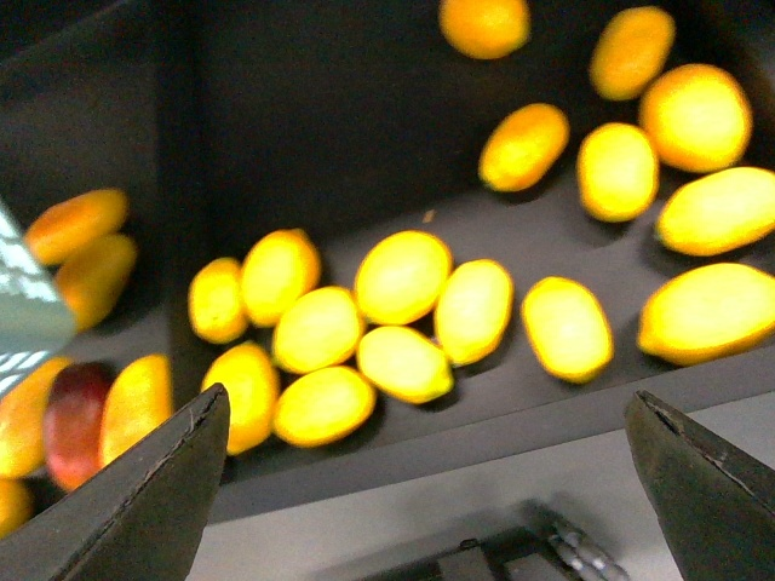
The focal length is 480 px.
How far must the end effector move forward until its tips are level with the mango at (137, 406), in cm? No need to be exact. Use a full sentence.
Ignoring sideways offset, the mango at (137, 406) is ahead of the fingertips along the tool axis by 21 cm.

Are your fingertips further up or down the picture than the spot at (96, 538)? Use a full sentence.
In the picture, the fingertips appear further up.

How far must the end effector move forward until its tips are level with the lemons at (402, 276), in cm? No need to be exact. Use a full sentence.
Ignoring sideways offset, the lemons at (402, 276) is ahead of the fingertips along the tool axis by 25 cm.

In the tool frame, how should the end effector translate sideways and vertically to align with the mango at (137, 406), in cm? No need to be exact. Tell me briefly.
Move 21 cm to the left and 20 cm down.

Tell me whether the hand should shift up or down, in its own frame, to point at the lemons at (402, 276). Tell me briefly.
It's down in the gripper's frame.

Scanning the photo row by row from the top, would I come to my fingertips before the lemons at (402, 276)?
No.

